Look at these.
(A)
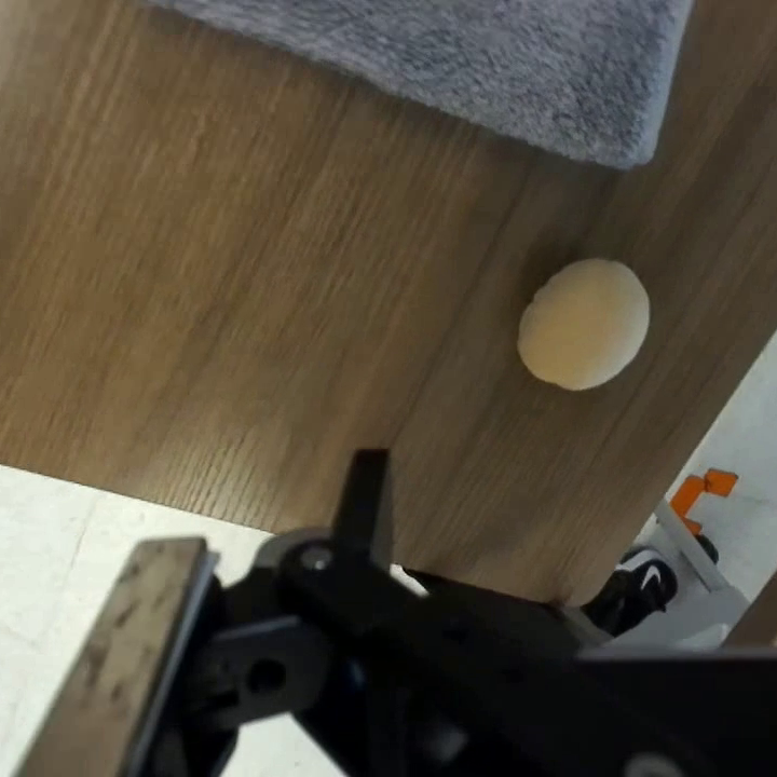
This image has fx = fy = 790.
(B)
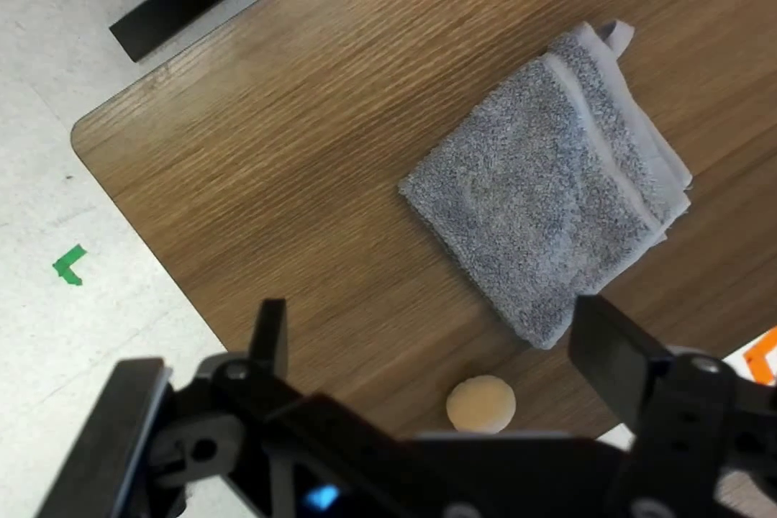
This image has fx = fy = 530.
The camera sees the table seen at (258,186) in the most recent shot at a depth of 380 mm.
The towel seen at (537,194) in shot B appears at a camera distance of 394 mm.
